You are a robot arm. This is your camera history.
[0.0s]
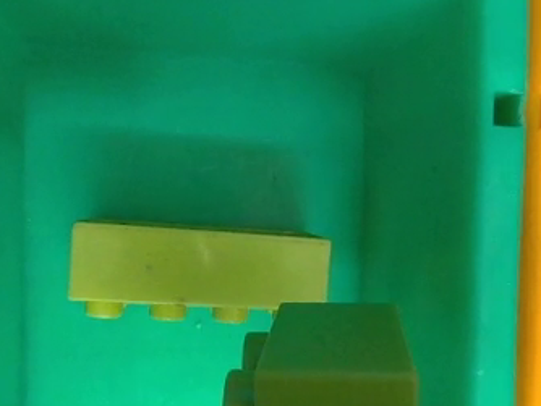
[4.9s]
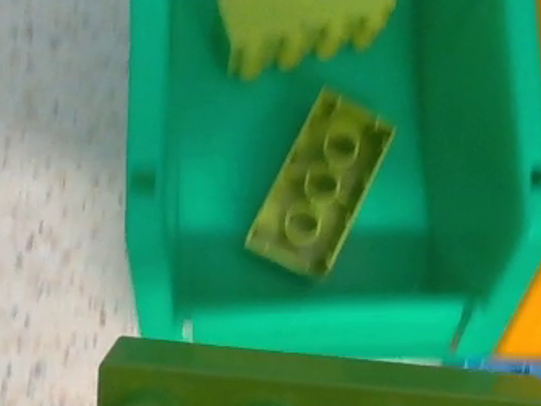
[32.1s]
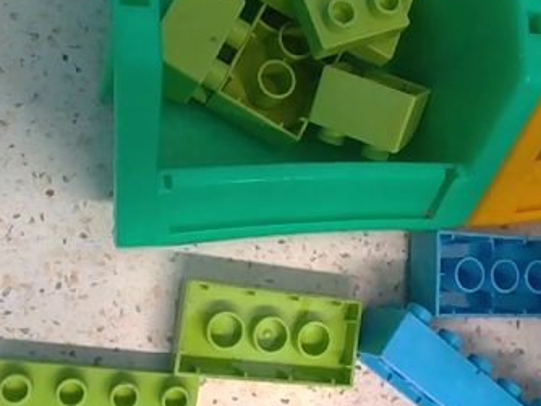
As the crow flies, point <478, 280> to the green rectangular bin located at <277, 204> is 8.9 centimeters.
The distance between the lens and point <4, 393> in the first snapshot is 16.0 centimeters.
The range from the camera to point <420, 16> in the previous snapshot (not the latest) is 25.6 centimeters.
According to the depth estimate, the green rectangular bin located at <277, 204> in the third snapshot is 19.3 centimeters from the camera.
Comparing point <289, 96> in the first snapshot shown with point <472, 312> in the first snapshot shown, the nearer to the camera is point <472, 312> in the first snapshot shown.
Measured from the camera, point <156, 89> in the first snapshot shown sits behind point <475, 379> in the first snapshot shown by 6.2 centimeters.
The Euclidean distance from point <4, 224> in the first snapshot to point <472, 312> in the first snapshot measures 11.4 centimeters.
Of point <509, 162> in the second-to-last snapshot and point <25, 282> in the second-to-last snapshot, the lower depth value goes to point <509, 162> in the second-to-last snapshot.
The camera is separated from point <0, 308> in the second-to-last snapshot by 23.2 centimeters.
